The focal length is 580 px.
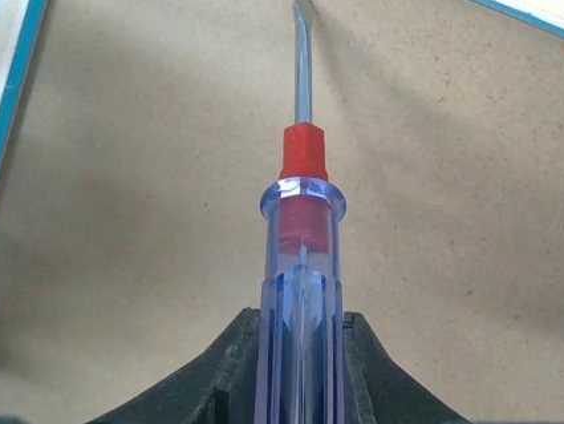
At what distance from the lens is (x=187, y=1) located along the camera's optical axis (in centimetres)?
24.8

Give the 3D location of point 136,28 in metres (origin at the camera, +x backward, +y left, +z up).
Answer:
(-0.256, 0.062, 0.078)

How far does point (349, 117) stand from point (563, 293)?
109mm

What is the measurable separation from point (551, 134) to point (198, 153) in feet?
0.47

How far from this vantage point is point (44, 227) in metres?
0.28

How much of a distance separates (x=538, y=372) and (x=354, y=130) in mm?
122

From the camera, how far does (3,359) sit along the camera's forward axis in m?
0.29

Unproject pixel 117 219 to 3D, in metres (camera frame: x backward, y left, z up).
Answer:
(-0.269, 0.074, -0.004)

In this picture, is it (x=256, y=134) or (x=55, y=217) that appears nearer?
(x=256, y=134)

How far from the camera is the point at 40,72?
10.72 inches

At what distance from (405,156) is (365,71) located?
0.04m

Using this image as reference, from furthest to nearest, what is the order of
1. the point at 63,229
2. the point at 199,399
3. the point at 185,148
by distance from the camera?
the point at 63,229
the point at 185,148
the point at 199,399

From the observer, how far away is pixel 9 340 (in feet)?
0.96

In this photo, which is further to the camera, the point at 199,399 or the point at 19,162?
the point at 19,162

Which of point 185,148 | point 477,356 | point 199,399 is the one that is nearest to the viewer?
point 199,399

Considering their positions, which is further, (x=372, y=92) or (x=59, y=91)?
(x=59, y=91)

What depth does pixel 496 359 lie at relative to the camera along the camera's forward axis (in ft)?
0.74

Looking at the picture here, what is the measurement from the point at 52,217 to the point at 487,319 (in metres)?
0.20

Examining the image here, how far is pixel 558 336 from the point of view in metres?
0.22

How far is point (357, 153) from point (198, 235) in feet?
0.26

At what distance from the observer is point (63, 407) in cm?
28.8

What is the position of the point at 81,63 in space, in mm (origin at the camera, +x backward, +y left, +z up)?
(-266, 88, 65)

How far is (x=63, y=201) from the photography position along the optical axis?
0.903 ft
